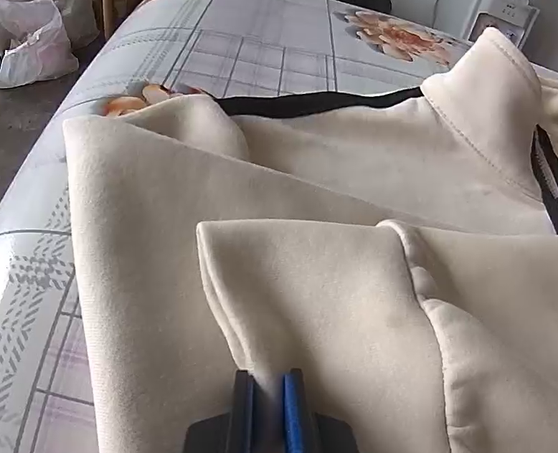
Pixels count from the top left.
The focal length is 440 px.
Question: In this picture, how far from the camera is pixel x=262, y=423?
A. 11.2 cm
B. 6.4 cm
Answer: A

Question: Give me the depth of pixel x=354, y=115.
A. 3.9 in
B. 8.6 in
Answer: B

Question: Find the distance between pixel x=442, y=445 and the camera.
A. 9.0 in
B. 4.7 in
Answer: B

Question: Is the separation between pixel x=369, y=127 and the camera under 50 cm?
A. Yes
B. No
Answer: A

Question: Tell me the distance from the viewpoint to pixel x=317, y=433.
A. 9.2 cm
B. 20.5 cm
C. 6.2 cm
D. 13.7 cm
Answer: A

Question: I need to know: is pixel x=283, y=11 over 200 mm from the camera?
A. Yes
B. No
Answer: A

